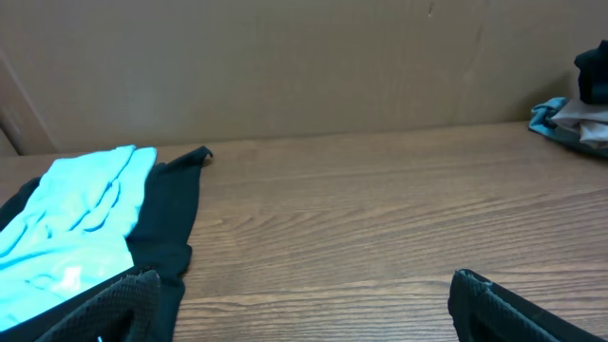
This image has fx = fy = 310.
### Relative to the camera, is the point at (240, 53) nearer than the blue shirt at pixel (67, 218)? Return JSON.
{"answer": false}

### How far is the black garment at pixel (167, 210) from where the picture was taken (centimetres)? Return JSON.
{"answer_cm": 40.2}

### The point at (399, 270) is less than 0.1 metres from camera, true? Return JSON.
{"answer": false}

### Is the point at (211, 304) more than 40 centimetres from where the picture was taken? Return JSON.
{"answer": false}

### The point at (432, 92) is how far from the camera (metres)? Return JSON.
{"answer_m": 0.593}

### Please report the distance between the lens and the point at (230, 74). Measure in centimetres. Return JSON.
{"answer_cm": 54.2}

